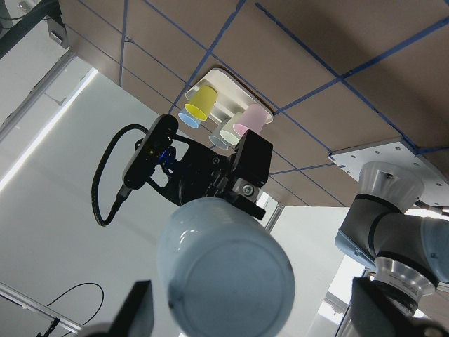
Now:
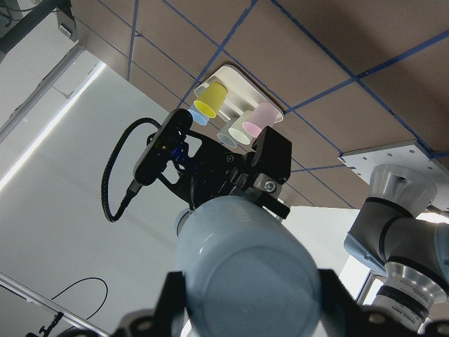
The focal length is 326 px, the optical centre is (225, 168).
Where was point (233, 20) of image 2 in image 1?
[221, 24]
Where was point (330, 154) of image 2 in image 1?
[320, 154]
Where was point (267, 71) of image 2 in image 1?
[255, 73]
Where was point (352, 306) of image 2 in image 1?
on the gripper
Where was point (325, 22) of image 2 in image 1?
[308, 24]
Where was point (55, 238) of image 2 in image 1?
[50, 245]
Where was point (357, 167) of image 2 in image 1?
[346, 165]
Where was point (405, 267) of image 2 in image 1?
[393, 262]
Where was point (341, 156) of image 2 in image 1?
[330, 155]
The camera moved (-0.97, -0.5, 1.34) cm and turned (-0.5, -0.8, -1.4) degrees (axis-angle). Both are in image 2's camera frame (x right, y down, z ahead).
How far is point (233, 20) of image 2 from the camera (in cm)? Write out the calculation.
Match in image 1: (221, 24)
Lens distortion: small
Without the rotation = (221, 24) rotated by (0.5, 0.8, 1.4) degrees = (229, 21)
Shift in x = 229 - 233 = -4 px, too small to triangulate
Depth by eye ≈ 68.5 cm
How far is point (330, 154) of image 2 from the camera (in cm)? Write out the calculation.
Match in image 1: (320, 154)
Lens distortion: small
Without the rotation = (320, 154) rotated by (0.5, 0.8, 1.4) degrees = (325, 153)
Shift in x = 325 - 330 = -5 px, too small to triangulate
Depth by eye ≈ 94.1 cm
